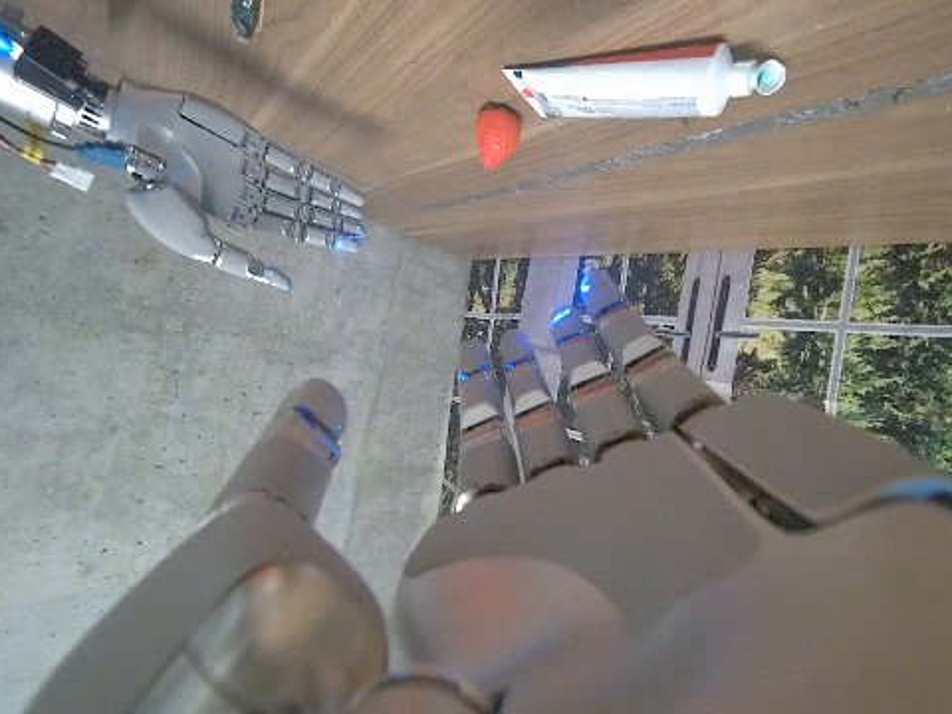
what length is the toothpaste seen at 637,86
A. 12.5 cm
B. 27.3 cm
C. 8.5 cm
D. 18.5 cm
D
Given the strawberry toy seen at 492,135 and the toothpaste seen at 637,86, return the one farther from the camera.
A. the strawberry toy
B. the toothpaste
A
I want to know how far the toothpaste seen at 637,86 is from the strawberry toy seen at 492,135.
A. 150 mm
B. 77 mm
A
